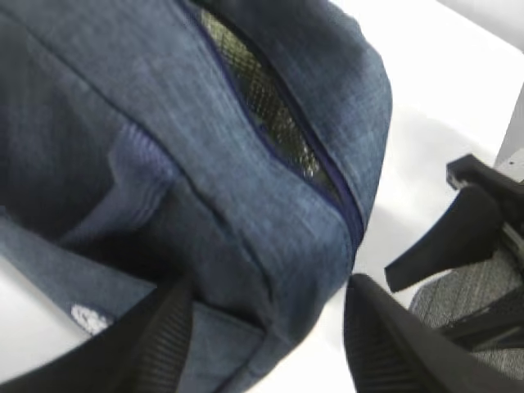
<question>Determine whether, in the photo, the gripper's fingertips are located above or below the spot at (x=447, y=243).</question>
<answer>Below</answer>
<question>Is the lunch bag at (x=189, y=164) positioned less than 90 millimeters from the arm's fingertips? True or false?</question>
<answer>True</answer>
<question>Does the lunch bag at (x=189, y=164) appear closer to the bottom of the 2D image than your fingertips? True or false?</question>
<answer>False</answer>
